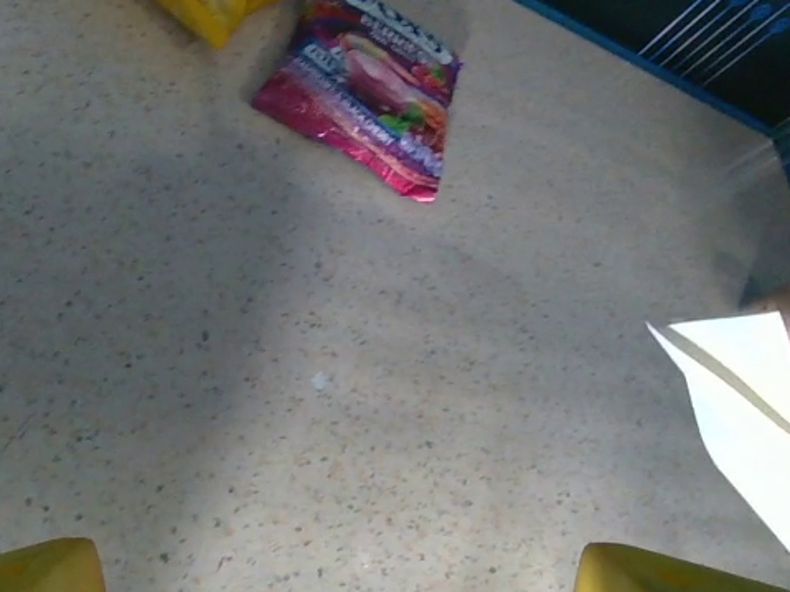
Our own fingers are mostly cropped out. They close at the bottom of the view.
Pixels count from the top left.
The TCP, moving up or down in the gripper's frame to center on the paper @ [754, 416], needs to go 3.6in down.
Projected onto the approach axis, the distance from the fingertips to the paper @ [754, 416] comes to 7.1in.
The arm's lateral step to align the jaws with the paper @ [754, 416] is 7.5in to the right.
